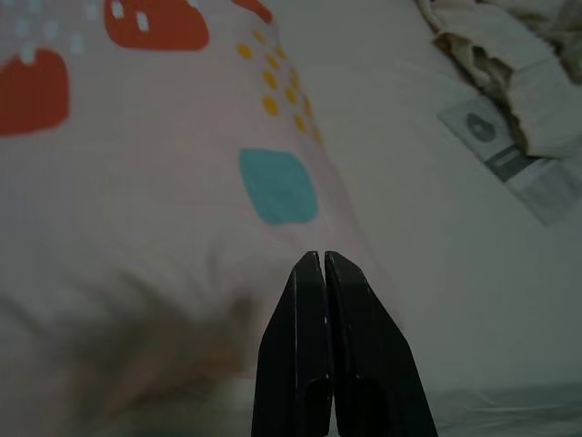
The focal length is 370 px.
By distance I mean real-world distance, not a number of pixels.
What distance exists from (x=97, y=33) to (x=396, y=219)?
329 millimetres

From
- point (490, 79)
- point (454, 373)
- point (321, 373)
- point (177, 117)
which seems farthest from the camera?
point (490, 79)

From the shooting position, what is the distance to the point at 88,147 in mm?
190

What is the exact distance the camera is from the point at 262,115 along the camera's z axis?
240mm

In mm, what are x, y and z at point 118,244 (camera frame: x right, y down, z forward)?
(-83, 15, 177)

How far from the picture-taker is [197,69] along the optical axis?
234mm

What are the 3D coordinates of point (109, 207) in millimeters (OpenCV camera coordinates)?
(-90, -4, 181)

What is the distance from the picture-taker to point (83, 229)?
174 mm

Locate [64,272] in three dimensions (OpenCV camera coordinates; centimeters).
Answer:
(-10.5, 2.7, 16.8)

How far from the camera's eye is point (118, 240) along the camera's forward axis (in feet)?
0.582

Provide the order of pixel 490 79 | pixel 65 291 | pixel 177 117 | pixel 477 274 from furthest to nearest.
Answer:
pixel 490 79 → pixel 477 274 → pixel 177 117 → pixel 65 291

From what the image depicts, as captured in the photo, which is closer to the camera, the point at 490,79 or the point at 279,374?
the point at 279,374

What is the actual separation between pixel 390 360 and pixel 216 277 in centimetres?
13.6

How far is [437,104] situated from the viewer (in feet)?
1.802

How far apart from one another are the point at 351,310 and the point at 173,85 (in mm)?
195

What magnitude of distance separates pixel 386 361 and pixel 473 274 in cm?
38.7

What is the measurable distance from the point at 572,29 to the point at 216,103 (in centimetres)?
66.0

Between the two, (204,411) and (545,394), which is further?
(545,394)

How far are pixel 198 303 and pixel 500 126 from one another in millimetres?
562

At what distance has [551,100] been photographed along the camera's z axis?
0.549 meters

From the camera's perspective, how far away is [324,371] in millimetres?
67

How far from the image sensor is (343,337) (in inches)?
2.90
